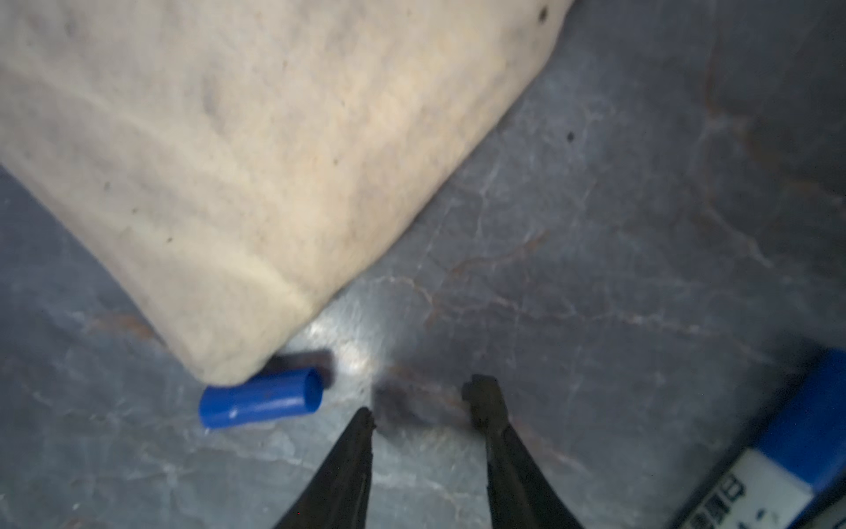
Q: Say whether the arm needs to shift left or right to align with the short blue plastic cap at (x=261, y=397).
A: left
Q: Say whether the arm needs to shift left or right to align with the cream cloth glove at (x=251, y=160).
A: left
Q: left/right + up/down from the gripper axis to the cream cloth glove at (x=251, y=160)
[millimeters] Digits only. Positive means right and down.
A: [-48, -72]
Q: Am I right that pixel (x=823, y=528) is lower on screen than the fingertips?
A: yes
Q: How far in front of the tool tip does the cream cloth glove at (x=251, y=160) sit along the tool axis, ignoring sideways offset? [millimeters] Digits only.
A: 23
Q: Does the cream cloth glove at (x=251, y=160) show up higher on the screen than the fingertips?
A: yes
